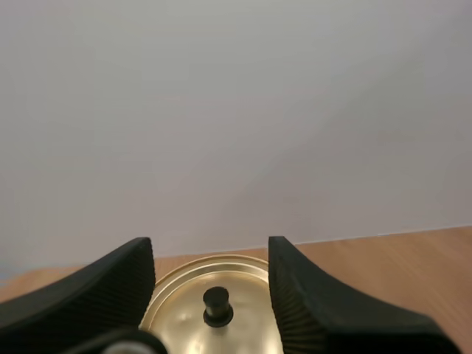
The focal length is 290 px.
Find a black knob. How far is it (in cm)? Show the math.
Position in the image: (218, 310)
Opposite edges: (217, 287), (218, 326)
Apparent size = √((218 − 217)² + (326 − 287)²) = 39 px
Real size ≈ 3.2 cm
Distance from the camera = focal length × real size ÷ apparent size = 290 × 3.2 ÷ 39 = 23.8 cm
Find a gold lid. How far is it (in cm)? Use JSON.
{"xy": [175, 310], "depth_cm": 26.8}
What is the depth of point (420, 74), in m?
0.389
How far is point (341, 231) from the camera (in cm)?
47.4
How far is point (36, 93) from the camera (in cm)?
36.1
